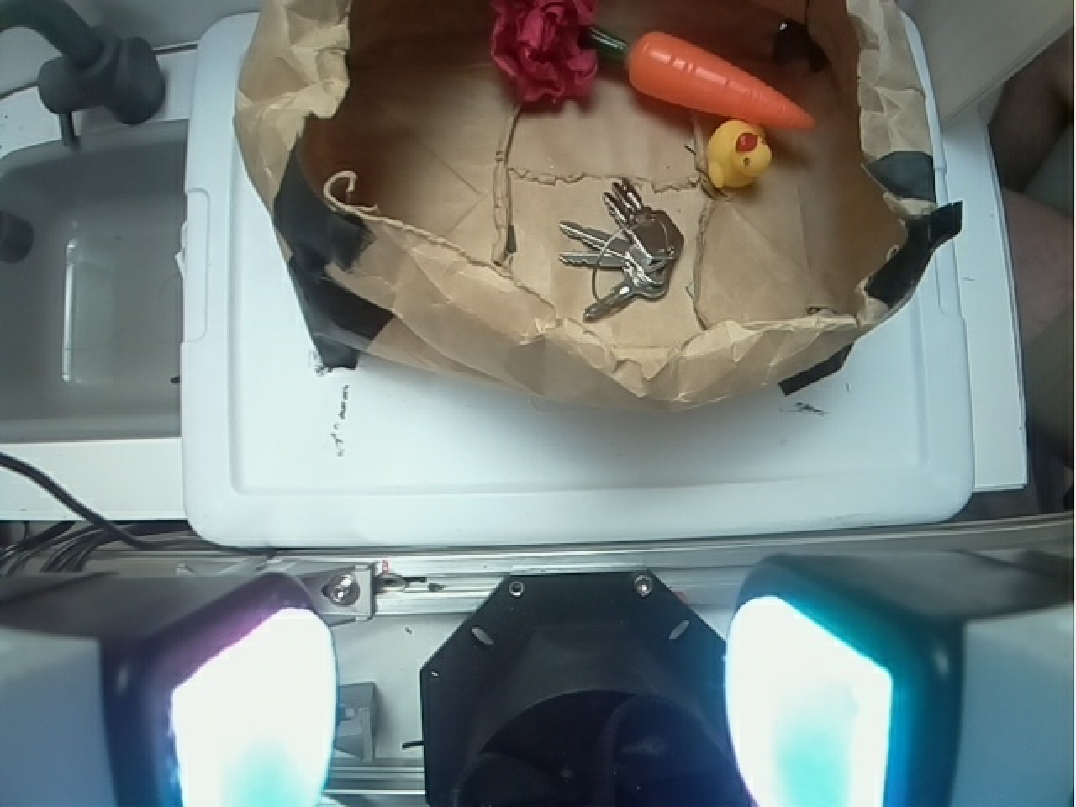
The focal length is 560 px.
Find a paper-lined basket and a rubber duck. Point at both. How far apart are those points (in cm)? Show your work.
Paper-lined basket: pixel (505, 343), depth ~ 16.4 cm
Rubber duck: pixel (738, 155), depth ~ 25.9 cm
Difference across the image ~ 15.1 cm
Depth difference = 25.9 - 16.4 = 9.5 cm
Straight-line distance = sqrt(difference across the image**2 + depth difference**2) = sqrt(15.1**2 + 9.5**2) = 17.8 cm
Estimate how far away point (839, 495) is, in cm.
27.3
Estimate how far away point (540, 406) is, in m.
0.281
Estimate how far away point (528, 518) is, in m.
0.277
